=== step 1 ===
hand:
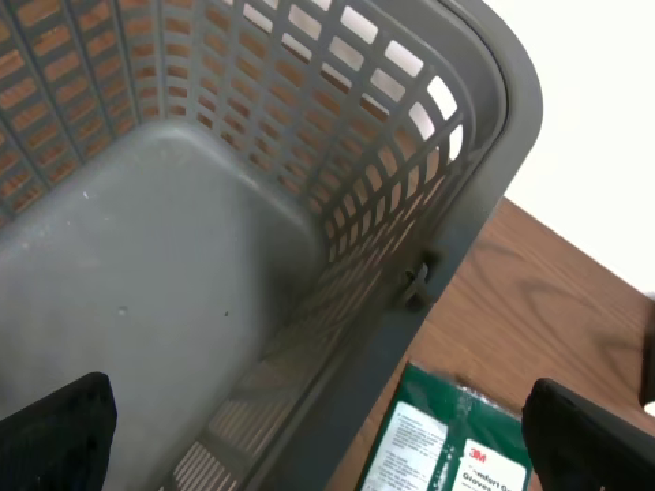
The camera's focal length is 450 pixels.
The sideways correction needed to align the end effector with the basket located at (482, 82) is 86mm to the right.
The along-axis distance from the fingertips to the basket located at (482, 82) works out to 177mm.
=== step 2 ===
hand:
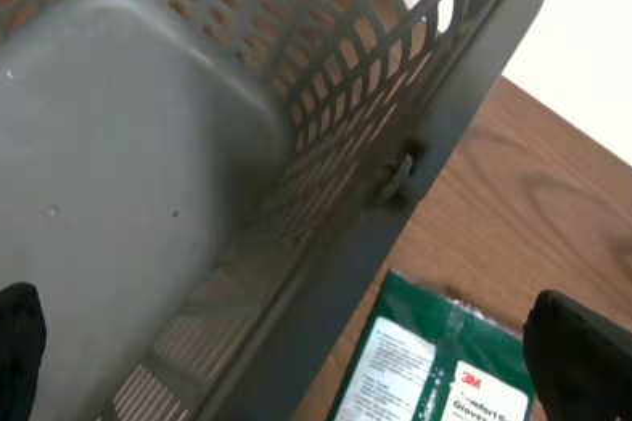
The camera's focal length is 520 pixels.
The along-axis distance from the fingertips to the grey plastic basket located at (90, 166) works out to 273mm.
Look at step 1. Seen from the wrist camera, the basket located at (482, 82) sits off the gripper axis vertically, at 47mm up.
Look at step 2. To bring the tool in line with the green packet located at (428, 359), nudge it right.
